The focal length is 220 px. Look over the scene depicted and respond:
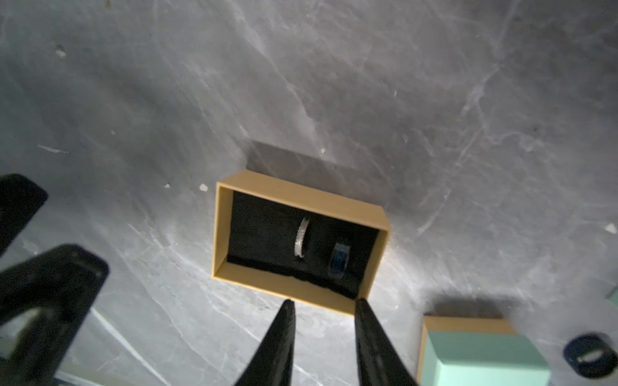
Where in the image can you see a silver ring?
[300,241]

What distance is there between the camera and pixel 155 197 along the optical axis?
128 mm

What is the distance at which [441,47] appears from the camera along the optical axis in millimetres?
94

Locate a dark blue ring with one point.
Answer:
[340,261]

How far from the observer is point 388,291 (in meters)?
0.131

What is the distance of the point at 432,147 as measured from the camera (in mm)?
105

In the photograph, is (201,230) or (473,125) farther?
(201,230)

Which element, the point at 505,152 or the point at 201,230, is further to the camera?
the point at 201,230

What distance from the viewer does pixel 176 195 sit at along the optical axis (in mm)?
126

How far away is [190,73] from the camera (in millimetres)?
106

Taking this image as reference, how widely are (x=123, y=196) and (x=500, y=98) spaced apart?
205mm

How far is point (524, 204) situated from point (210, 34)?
0.560 feet

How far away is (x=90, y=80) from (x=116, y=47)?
0.023 meters

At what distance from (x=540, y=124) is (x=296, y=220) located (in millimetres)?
123

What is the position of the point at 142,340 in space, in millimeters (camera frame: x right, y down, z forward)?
(-133, 107, 164)

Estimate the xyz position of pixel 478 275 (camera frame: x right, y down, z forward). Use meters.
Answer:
(0.090, 0.046, 0.122)

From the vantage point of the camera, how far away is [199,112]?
0.364 ft

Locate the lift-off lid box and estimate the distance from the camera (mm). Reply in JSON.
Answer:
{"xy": [301, 201], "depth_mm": 101}

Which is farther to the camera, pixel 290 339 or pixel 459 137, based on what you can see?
pixel 459 137

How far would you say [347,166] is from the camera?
11.2 centimetres
